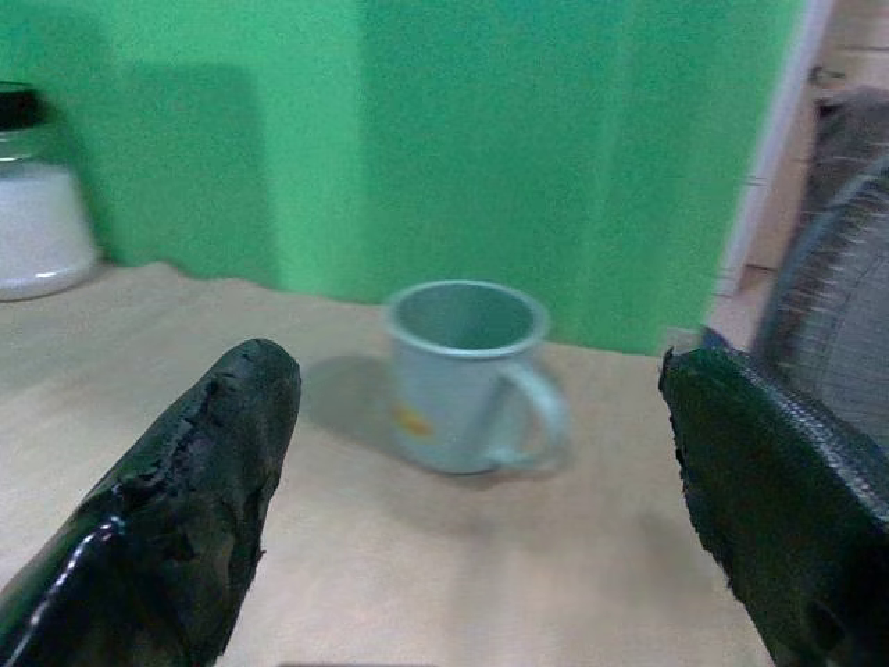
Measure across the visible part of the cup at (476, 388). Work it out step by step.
Real size ≈ 10.5 cm
Edge pixels: (473, 281), (480, 473)
Size in pixels = √((480 − 473)² + (473 − 281)²) = 192 px
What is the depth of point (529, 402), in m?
0.282
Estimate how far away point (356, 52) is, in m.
0.382
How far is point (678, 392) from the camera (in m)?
0.091
